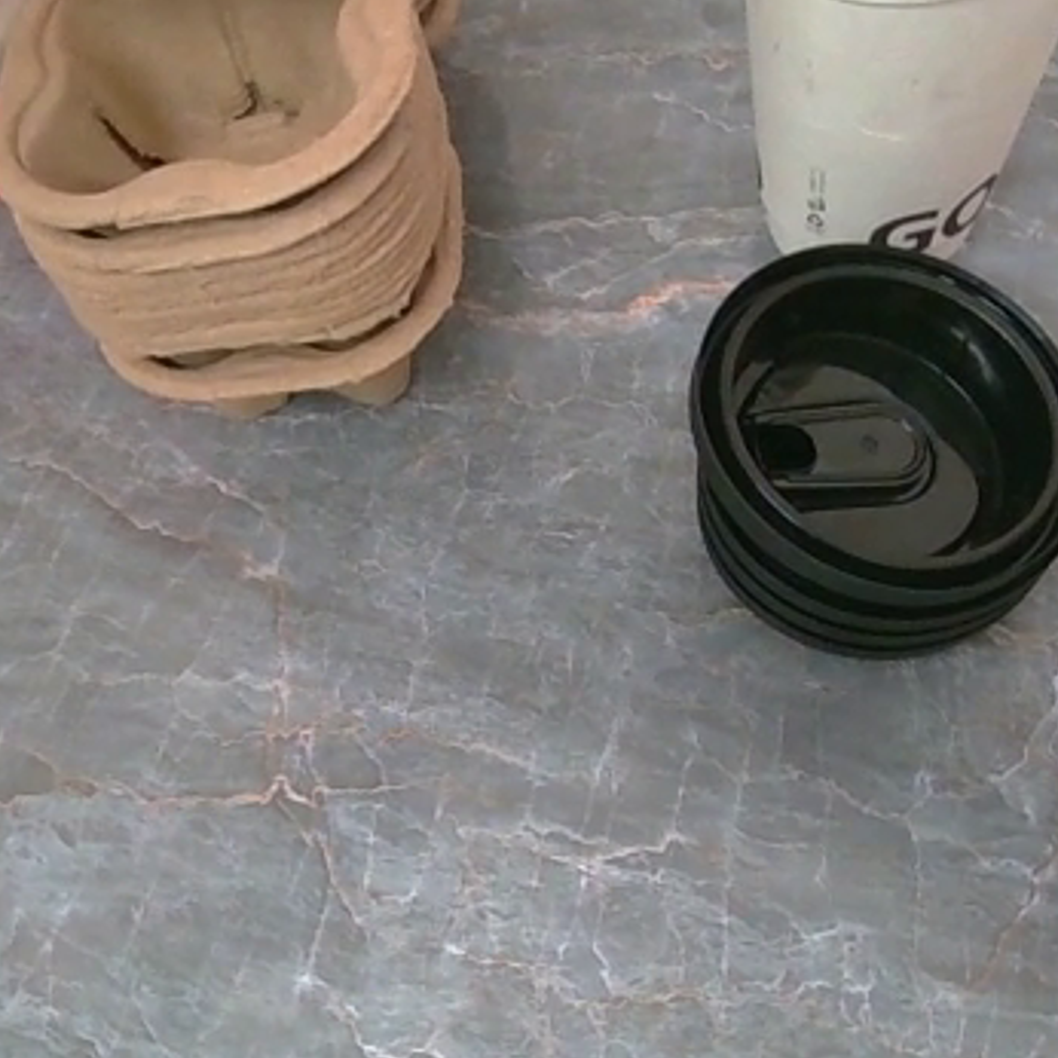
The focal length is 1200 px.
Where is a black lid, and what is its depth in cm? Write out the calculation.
Position in the image: (894, 429)
Endpoints: (894, 252), (894, 652)
Span in pixels = 652 - 252 = 400 px
Physical span: about 9.4 cm
Depth = focal length * physical span / span in pixels = 1200 * 9.4 / 400 = 28.2 cm
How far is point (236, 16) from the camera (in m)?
0.312
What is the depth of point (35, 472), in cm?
38.2
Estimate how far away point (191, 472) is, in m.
0.371
